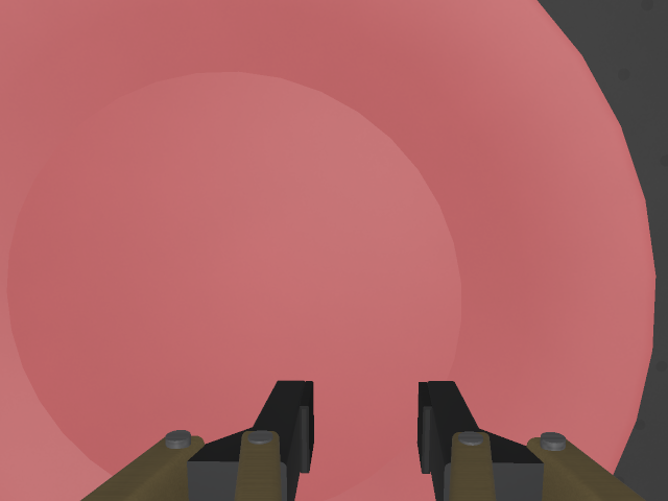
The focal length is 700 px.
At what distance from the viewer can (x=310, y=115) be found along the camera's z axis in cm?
21.0

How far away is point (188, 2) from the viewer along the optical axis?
0.20 metres

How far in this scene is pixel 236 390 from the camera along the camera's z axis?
227mm

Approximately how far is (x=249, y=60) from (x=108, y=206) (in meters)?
0.06

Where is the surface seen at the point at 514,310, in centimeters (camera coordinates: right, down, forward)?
(5.5, 1.8, 21.0)

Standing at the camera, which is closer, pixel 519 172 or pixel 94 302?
pixel 519 172

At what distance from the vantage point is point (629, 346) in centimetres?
19.8

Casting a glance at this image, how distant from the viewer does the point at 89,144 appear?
0.709 ft

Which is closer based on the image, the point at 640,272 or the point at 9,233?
the point at 640,272

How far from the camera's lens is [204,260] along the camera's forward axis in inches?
8.66

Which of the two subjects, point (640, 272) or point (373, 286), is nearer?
point (640, 272)

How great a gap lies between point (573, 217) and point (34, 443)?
0.605 feet

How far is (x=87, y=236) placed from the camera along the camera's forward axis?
221 millimetres

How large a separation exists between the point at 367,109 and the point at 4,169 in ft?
0.37

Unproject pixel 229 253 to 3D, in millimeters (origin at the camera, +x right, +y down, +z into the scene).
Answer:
(-33, 1, 219)

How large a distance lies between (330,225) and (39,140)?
9.2cm

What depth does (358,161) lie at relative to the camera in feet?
0.69

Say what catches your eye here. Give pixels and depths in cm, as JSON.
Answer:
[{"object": "plate", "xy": [268, 235], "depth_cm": 21.7}]
